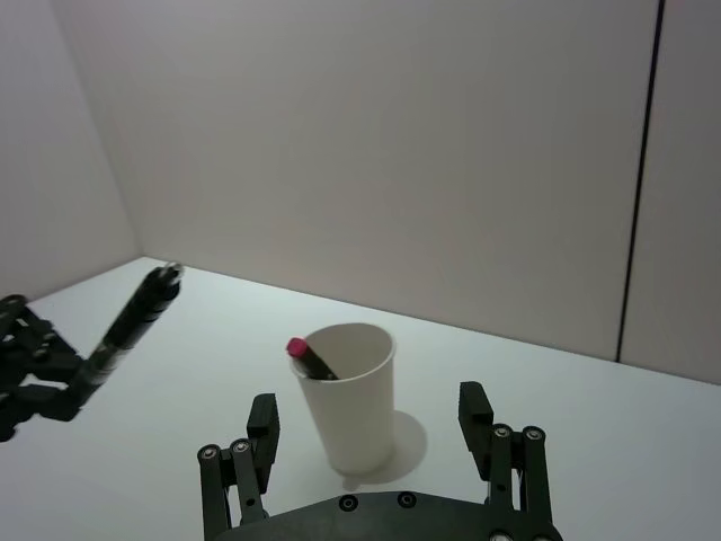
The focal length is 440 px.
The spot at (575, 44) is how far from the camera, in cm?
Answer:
43.9 cm.
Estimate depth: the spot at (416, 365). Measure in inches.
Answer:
22.9 in.
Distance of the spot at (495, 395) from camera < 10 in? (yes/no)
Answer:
No.
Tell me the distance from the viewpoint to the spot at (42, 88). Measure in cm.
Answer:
78.8 cm.
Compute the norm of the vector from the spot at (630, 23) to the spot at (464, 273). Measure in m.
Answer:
0.322 m.
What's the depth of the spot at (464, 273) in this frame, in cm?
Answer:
59.8 cm.
